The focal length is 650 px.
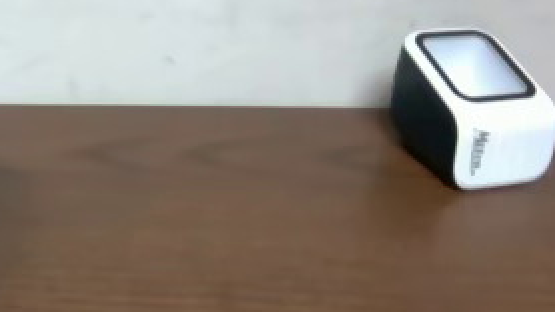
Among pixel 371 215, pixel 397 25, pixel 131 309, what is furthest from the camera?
pixel 397 25

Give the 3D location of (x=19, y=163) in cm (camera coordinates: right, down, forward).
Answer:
(-19.9, 0.4, 47.9)

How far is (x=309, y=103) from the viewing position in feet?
2.057

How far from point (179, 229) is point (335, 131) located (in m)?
0.206

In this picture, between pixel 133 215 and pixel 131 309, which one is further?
pixel 133 215

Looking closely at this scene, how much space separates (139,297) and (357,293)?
127mm

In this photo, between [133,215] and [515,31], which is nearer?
[133,215]

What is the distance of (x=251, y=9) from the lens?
1.894ft

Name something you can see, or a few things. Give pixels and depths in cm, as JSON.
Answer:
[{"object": "scanner", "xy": [475, 107], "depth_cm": 49.4}]

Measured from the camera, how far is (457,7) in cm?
60.9

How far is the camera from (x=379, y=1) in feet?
1.950

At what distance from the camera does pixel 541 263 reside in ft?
1.436

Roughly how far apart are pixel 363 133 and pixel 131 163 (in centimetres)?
20.7

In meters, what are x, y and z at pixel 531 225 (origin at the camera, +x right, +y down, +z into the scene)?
(0.170, 0.049, 0.479)

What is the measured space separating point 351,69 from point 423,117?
11.3 cm

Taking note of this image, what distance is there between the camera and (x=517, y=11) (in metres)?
0.621

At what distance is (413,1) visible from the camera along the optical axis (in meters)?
0.600

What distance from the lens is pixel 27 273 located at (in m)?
0.364
